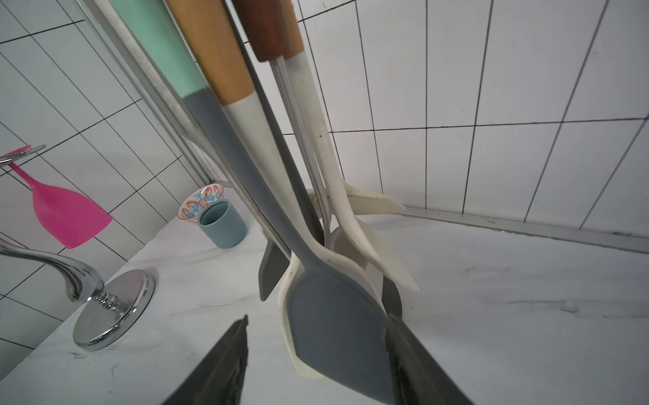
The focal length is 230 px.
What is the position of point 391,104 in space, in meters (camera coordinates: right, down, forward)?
(0.110, -0.132, 0.327)

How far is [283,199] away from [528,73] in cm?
29.2

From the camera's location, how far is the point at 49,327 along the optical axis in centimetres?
51.5

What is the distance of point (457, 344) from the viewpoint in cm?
25.2

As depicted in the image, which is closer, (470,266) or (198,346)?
(470,266)

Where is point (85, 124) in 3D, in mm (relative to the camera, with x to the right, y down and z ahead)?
(-531, -168, 524)

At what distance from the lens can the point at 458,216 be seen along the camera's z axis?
1.234 ft

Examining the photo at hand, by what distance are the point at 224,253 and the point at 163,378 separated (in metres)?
0.205

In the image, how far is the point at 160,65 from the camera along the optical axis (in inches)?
3.23

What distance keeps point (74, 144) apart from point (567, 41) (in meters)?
0.836

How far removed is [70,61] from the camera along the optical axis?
0.492 meters

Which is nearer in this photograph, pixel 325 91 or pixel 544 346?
pixel 544 346

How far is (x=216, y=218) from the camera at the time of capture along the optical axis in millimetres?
492

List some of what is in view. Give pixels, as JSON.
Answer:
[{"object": "spatula", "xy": [334, 350]}]

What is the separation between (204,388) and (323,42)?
36.5 cm

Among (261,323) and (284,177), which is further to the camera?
(261,323)

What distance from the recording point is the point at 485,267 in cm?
29.9

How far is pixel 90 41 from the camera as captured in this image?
515 mm
